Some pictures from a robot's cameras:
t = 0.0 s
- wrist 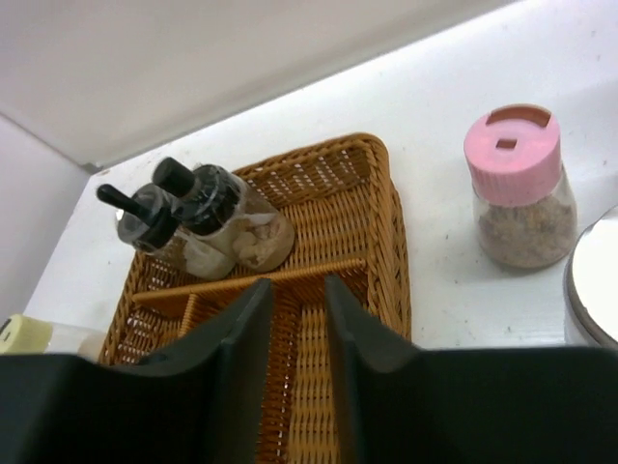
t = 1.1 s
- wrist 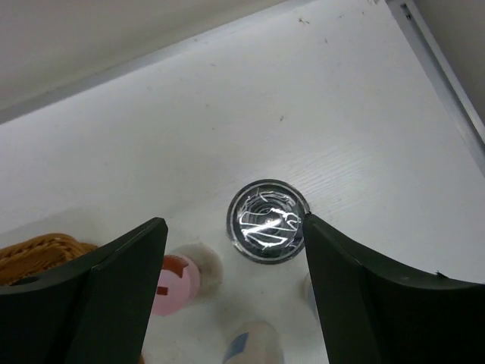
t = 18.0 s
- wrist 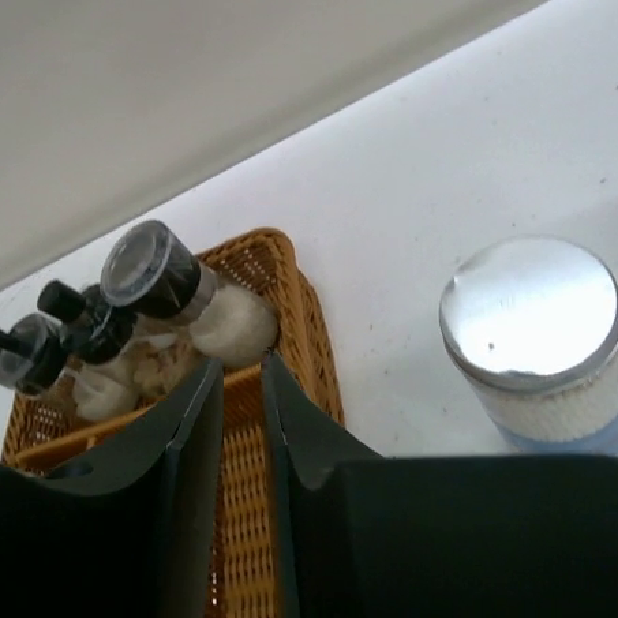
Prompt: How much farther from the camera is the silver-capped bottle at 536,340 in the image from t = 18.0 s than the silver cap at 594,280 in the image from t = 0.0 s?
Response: 0.054 meters

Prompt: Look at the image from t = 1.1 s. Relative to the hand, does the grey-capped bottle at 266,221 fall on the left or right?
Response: Right

